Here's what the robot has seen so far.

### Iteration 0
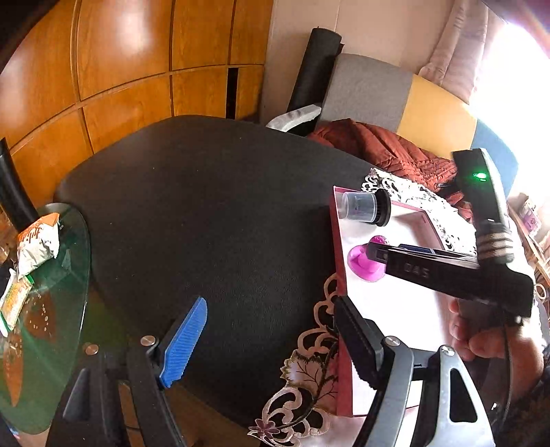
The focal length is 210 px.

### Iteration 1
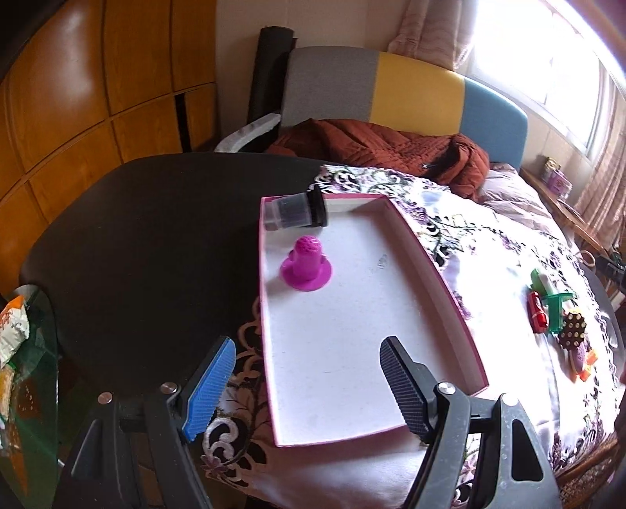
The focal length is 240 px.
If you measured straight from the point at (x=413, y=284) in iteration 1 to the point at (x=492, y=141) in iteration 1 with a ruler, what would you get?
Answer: ~98.9 centimeters
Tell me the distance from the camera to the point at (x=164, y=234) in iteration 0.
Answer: ~25.8 centimeters
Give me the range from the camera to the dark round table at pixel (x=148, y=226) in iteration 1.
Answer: ~32.9 centimeters
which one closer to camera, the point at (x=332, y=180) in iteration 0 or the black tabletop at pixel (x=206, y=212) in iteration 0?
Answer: the black tabletop at pixel (x=206, y=212) in iteration 0
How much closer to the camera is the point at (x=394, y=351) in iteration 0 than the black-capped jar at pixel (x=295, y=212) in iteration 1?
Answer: 22.8 centimeters
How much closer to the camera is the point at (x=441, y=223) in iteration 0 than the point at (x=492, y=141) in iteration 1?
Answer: 34.4 centimeters
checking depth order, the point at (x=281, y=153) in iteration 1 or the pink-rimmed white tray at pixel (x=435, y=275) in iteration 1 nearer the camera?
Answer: the pink-rimmed white tray at pixel (x=435, y=275) in iteration 1
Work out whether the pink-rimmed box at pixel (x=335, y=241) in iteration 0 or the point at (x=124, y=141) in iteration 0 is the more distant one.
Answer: the point at (x=124, y=141) in iteration 0
